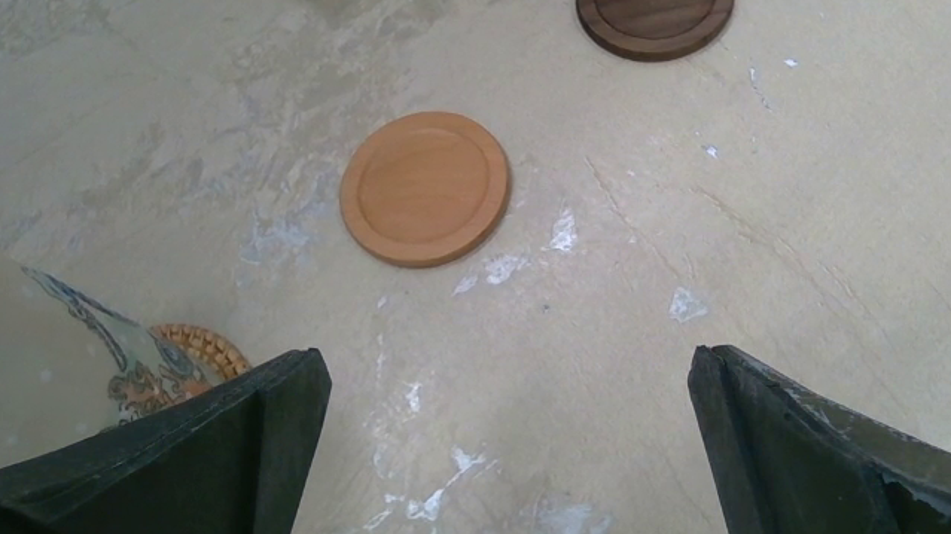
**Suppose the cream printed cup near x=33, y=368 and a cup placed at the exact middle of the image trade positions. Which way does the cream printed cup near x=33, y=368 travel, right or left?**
Right

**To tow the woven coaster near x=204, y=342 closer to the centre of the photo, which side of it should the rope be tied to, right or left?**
Right

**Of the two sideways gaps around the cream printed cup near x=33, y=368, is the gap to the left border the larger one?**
No

